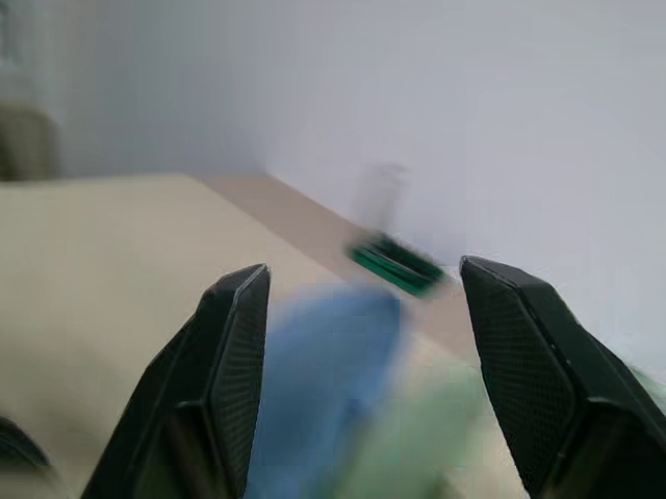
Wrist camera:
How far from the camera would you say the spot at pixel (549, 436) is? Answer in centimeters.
The spot at pixel (549, 436) sits about 6.3 centimeters away.

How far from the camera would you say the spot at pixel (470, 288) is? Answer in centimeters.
The spot at pixel (470, 288) sits about 9.6 centimeters away.

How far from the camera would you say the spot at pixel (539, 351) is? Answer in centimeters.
The spot at pixel (539, 351) sits about 6.5 centimeters away.

